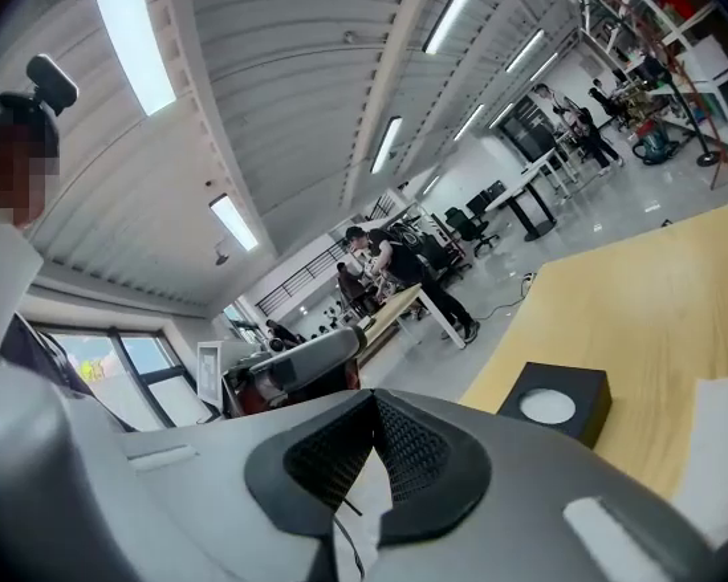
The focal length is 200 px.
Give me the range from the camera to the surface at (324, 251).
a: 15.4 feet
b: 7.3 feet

a

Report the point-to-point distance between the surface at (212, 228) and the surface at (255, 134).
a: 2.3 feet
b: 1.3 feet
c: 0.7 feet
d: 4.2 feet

d

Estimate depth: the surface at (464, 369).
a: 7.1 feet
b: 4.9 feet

b

